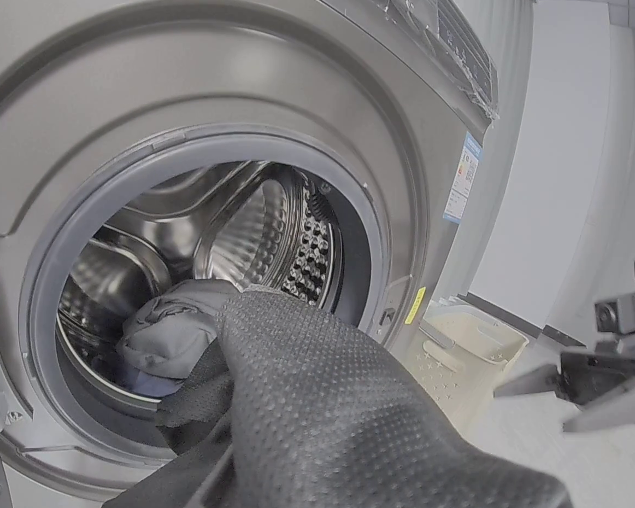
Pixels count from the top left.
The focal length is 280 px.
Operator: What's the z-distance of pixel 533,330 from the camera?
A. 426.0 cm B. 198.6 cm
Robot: B.
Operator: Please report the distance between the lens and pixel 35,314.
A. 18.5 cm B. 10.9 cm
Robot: B.
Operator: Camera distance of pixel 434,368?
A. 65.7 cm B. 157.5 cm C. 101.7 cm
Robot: A.
